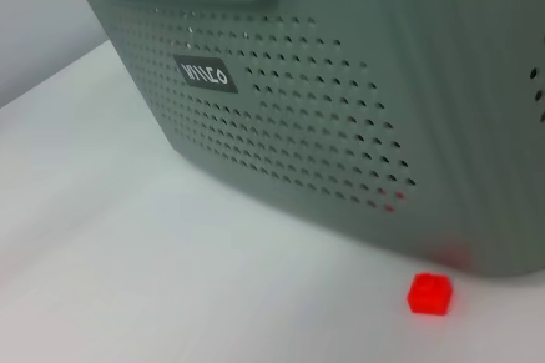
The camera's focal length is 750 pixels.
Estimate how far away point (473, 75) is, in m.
0.286
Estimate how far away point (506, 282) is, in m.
0.346
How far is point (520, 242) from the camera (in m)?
0.329
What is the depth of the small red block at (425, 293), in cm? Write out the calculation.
Physical span ≈ 1.9 cm
Endpoints: (409, 291), (451, 297)
Span in pixels = sqrt((451 - 409)^2 + (297 - 291)^2) = 42 px
Distance from the camera = focal length * physical span / span in pixels = 750 * 1.9 / 42 = 33.9 cm
